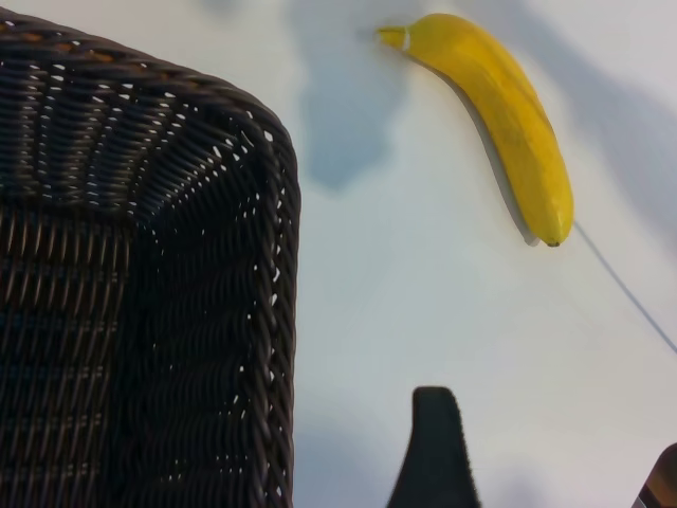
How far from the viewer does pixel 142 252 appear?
26.2cm

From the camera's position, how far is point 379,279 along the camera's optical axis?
1.071 feet

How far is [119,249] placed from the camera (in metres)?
0.26

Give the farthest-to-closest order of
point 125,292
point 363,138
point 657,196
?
point 657,196 → point 363,138 → point 125,292

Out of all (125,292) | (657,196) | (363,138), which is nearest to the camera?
(125,292)

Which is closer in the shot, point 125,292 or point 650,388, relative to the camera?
point 125,292

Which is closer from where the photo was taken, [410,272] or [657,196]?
[410,272]

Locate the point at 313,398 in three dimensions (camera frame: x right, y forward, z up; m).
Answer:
(-0.016, 0.285, -0.081)

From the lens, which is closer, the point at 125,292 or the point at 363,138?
the point at 125,292

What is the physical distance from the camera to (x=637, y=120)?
522 millimetres

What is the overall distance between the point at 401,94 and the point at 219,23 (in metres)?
0.13

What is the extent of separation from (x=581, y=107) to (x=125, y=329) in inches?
16.38

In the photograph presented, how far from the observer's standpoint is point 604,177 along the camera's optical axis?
470mm

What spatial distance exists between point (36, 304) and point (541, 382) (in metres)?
0.30

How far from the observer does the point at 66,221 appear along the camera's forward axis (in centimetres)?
25.1

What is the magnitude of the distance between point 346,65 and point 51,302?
0.23 metres

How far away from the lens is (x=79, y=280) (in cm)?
24.7

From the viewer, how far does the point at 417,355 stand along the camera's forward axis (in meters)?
0.32

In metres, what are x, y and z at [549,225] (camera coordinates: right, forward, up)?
(0.139, 0.373, 0.011)

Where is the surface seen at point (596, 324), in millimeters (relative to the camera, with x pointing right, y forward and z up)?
(186, 408, -61)

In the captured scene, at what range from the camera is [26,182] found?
0.24 meters

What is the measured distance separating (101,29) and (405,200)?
19.9 cm

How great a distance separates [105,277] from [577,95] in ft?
1.37
